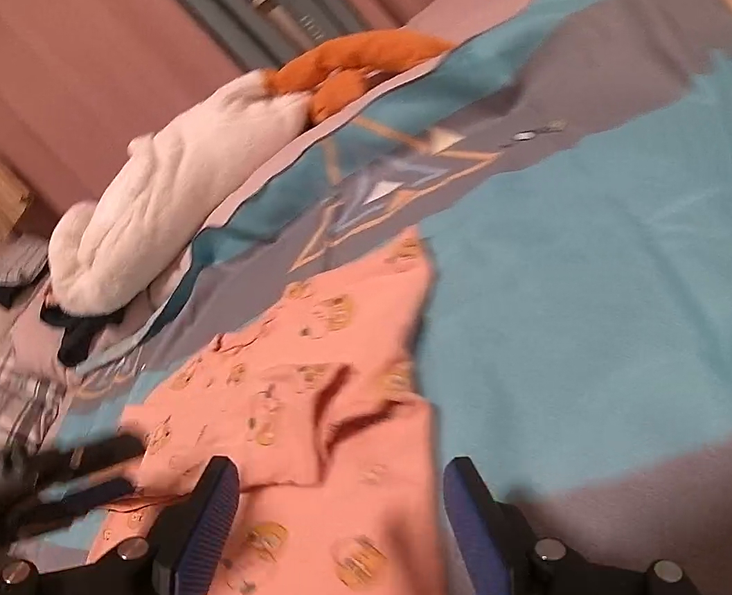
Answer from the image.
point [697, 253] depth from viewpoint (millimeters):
156
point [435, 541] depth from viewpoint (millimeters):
143
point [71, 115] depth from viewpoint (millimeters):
1175
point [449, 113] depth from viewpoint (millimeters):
423
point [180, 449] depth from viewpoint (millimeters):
323
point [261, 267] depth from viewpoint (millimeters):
514
